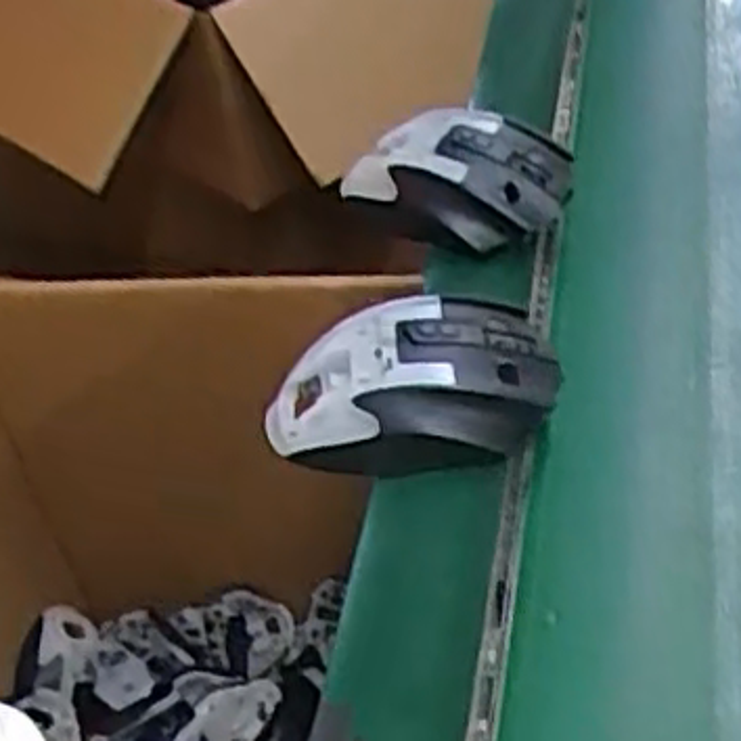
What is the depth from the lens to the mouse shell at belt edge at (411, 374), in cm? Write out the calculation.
Opposite edges: (264, 414), (561, 370)
Physical size across the view ≈ 11.9 cm
Size in pixels = sqrt((561 - 264)^2 + (414 - 370)^2) = 300 px
Focal length ≈ 1260 px
Depth = focal length * physical size / size in pixels = 1260 * 11.9 / 300 = 50.0 cm
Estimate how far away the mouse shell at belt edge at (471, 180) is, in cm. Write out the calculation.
Opposite edges: (340, 180), (571, 180)
Physical size across the view ≈ 11.1 cm
Size in pixels = 571 - 340 = 231 px
Depth = focal length * physical size / size in pixels = 1260 * 11.1 / 231 = 60.5 cm
